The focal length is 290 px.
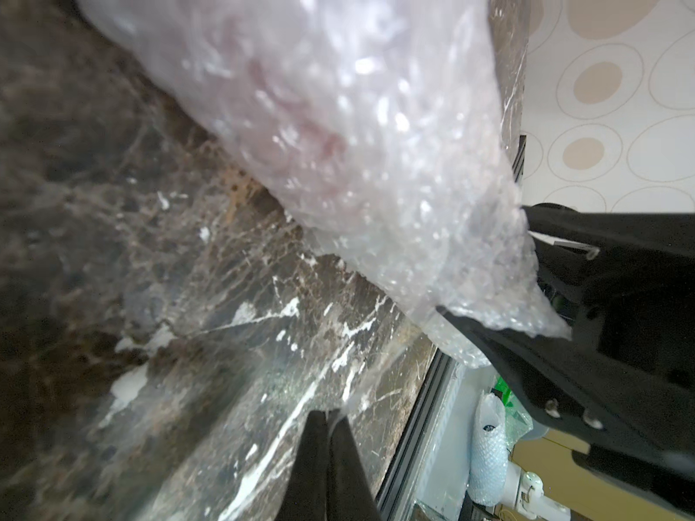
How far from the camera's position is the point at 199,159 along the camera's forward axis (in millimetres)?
76

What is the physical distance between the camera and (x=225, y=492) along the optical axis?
100 millimetres

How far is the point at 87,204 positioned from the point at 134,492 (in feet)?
0.234

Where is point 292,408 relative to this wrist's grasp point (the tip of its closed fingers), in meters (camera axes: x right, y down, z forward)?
(-0.016, 0.009, 0.029)

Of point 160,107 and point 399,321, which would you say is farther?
point 399,321

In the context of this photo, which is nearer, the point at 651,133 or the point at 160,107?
the point at 160,107

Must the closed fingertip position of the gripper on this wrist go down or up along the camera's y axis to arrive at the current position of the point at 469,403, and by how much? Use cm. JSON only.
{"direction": "down", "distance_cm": 17.5}

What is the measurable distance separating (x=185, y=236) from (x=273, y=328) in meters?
0.047

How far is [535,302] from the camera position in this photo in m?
0.116

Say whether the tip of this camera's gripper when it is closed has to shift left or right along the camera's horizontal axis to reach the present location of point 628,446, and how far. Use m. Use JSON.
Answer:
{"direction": "right", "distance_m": 0.099}

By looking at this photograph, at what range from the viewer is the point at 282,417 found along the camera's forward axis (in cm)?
12.0

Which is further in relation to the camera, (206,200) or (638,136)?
(638,136)

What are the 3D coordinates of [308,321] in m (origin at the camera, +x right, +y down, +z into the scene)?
(-0.017, 0.025, 0.125)

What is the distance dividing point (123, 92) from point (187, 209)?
0.089 ft

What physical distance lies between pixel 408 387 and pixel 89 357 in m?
0.229

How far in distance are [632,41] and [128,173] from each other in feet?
2.224

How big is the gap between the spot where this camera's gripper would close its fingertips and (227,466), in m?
0.039

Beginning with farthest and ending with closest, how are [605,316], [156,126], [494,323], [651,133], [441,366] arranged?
1. [651,133]
2. [441,366]
3. [605,316]
4. [494,323]
5. [156,126]

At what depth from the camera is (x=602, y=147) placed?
1.832 ft

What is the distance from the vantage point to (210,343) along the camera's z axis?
8.7 cm

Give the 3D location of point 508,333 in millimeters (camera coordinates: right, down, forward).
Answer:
(62, 27, 119)

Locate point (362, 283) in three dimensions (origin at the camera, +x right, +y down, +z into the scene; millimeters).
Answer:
(7, 12, 158)

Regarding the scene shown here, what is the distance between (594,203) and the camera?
0.621 meters

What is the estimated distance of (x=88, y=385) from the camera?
62mm

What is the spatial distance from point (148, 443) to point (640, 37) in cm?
70.4

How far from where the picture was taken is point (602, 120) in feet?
1.754

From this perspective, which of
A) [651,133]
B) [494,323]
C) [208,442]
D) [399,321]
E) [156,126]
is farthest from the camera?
[651,133]
